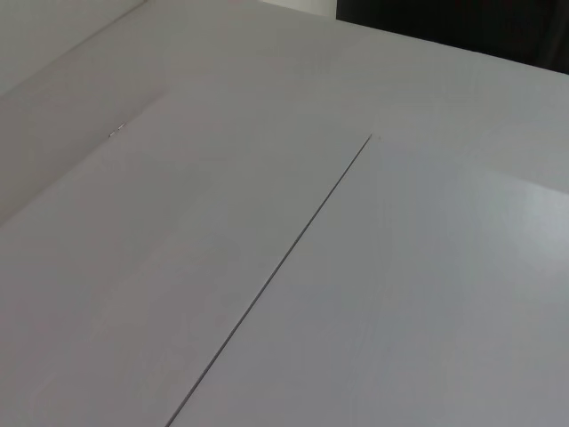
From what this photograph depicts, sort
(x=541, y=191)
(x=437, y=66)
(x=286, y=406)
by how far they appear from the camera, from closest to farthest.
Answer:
(x=286, y=406) < (x=541, y=191) < (x=437, y=66)

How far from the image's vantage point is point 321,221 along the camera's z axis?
778mm

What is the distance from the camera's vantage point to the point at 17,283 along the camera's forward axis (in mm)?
714

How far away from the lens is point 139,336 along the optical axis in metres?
0.65

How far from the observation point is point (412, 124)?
92.9cm

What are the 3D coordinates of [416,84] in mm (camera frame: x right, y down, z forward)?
(256, -244, 1013)

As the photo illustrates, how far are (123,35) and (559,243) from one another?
3.080 feet

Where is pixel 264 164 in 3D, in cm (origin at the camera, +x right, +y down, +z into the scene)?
(-2.3, -8.3, 86.7)

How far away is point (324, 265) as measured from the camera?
28.44 inches

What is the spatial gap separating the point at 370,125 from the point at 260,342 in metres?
0.45

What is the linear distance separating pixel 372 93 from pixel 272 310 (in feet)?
1.65

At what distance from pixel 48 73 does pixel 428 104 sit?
2.395 feet

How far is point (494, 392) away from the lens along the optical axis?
59.8 centimetres

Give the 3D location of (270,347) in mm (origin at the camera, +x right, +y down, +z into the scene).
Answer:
(-9, 155, 640)

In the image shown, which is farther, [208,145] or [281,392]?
[208,145]

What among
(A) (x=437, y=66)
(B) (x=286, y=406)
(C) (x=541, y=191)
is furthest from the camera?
(A) (x=437, y=66)

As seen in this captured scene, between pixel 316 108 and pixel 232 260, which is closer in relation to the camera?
pixel 232 260

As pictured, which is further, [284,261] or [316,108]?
[316,108]

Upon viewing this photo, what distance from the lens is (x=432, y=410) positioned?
58.5 cm

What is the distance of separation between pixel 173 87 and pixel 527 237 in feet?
2.18

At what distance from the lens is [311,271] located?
0.72 metres

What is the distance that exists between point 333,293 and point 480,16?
4.294 ft

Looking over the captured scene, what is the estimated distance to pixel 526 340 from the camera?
64.1 centimetres
